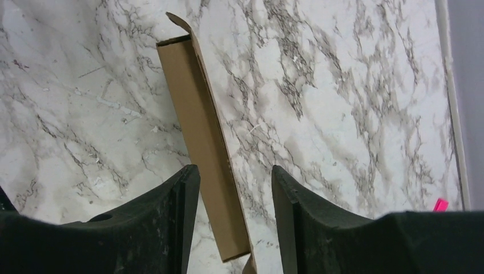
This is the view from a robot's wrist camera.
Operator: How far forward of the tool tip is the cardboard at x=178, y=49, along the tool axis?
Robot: 3.7 inches forward.
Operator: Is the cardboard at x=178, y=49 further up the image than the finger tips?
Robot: Yep.
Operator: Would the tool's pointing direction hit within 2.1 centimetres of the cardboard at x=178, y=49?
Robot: Nope
